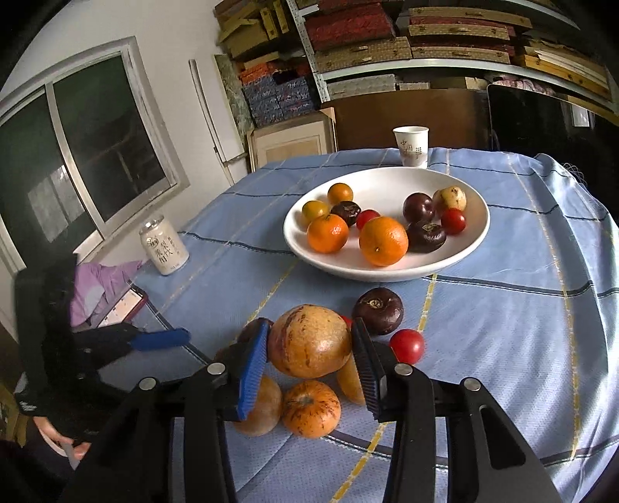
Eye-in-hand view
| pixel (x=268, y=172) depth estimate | 63.9 centimetres |
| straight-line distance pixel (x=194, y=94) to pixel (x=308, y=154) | 86.9 centimetres |
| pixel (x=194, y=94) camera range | 109.7 centimetres |
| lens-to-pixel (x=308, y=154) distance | 131.8 centimetres |
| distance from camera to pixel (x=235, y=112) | 137.1 centimetres |
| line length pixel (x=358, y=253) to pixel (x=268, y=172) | 48.8 centimetres |
